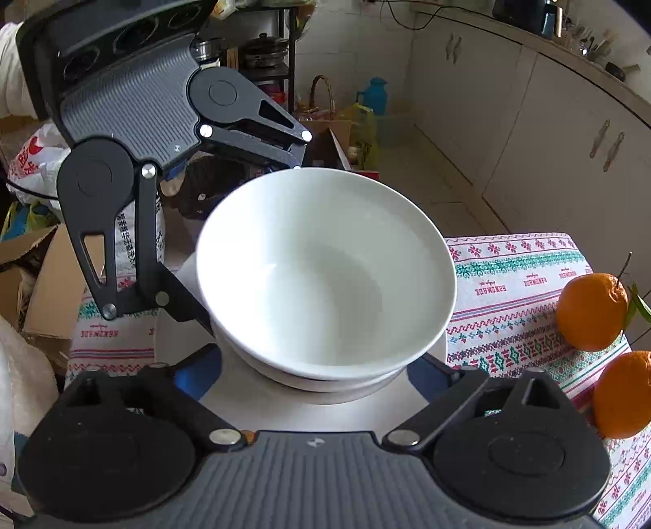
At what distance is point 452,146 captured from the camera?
1.225 metres

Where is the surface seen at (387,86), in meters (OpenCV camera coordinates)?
(0.402, -1.082, 1.419)

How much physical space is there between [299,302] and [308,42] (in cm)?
159.3

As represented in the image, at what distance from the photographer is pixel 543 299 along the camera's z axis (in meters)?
0.252

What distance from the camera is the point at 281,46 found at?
1.039 meters

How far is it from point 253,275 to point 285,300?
0.063ft

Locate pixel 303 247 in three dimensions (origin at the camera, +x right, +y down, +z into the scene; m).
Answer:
(-0.006, -0.016, 0.152)

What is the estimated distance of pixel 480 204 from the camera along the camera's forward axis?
1.128 metres

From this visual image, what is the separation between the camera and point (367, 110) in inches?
40.23

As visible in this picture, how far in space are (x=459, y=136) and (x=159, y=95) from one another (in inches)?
54.54

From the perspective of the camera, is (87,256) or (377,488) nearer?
(377,488)

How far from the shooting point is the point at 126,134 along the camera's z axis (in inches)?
4.59

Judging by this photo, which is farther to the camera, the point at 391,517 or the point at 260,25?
the point at 260,25

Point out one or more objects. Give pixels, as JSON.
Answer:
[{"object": "white plate", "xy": [265, 403]}]

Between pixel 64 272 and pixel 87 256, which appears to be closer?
pixel 87 256

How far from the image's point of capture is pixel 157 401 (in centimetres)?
6.9

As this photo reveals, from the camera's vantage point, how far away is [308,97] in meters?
1.385

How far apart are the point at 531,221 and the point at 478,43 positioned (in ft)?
2.481
